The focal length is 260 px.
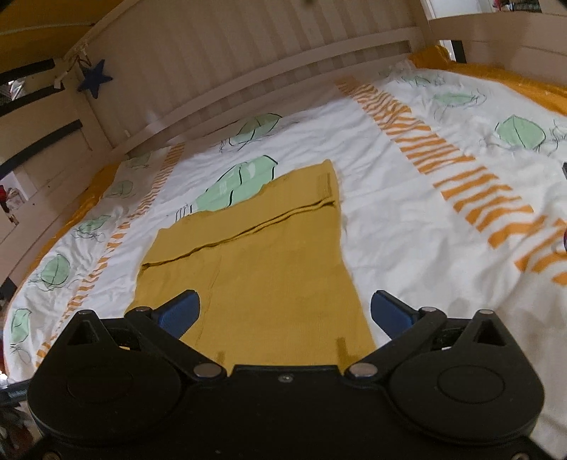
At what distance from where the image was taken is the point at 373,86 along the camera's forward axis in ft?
2.686

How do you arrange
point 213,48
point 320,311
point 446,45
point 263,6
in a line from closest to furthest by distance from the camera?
1. point 320,311
2. point 446,45
3. point 263,6
4. point 213,48

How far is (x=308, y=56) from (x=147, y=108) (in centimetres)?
92.7

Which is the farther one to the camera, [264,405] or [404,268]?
[404,268]

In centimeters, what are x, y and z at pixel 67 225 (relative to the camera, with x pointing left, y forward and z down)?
(95.0, 84.9, -3.3)

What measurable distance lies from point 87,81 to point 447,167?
1770mm

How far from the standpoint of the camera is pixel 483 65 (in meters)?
0.618

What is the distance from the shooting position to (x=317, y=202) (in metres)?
0.407

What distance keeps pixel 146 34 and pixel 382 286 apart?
5.246 feet

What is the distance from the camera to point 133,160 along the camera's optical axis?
1.216 meters

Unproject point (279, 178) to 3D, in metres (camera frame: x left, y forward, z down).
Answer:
(0.015, 0.540, -0.112)

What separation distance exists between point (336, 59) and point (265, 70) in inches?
14.22

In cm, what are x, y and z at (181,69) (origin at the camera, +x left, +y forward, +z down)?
(55.9, 112.7, -86.5)

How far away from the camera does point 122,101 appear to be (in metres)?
1.189

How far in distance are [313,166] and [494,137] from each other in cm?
37.1

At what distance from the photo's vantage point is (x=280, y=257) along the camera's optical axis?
345 millimetres

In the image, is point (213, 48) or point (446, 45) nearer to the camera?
point (446, 45)

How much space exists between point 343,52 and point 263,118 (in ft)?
1.789

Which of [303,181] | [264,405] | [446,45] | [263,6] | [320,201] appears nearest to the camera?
[264,405]

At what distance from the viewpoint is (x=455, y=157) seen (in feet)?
1.182

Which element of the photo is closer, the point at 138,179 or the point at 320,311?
the point at 320,311

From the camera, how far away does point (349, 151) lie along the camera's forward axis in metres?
0.530

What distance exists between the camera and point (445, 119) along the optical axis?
47.4 cm
